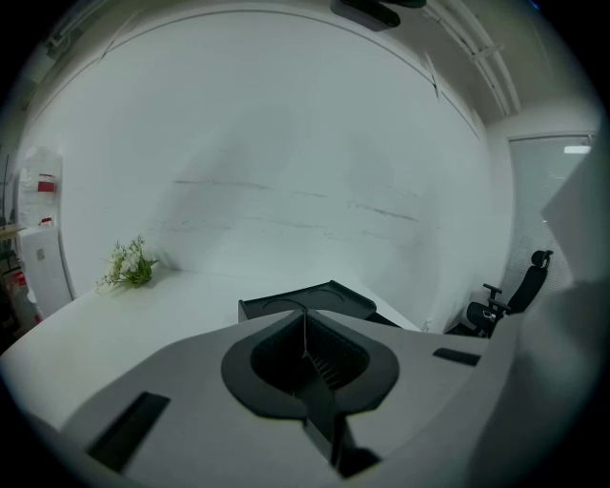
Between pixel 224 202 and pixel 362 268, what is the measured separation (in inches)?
20.53

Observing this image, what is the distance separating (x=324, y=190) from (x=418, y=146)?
53.3 centimetres

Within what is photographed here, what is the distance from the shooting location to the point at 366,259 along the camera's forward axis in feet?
1.698

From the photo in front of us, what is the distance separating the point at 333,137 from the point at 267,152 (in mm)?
218

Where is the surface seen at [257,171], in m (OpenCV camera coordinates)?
(-0.135, -0.209, 0.382)

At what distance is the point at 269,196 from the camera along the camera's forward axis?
405mm

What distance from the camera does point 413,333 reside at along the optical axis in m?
0.062

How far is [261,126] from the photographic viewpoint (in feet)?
1.162

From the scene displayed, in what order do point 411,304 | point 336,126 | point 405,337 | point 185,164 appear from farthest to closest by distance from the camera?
point 411,304, point 336,126, point 185,164, point 405,337

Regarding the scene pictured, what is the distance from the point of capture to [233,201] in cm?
38.6

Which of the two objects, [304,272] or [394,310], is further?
[304,272]

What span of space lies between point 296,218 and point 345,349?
0.394 metres

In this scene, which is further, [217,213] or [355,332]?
[217,213]

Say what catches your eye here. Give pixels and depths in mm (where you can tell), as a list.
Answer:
- small plant [129, 266]
- box [307, 302]: 252 mm

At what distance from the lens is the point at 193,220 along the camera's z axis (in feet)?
1.213

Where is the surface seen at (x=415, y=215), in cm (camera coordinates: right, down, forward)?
(48.0, -11.8, 53.2)

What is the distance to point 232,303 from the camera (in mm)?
323

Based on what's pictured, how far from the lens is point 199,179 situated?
350 mm
